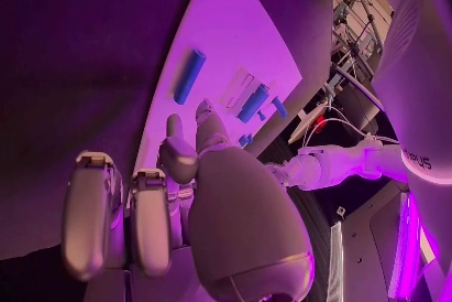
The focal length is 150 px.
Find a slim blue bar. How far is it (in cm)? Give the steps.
Position in the image: (189, 75)
Opposite edges: (176, 101), (200, 52)
Apparent span = √((200 − 176)² + (101 − 52)²) = 55 px
Actual span ≈ 4.8 cm
Depth = focal length × actual span ÷ apparent span = 150 × 4.8 ÷ 55 = 13.1 cm
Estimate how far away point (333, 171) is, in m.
0.345
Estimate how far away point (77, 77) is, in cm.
8.7
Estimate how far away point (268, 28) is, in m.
0.155
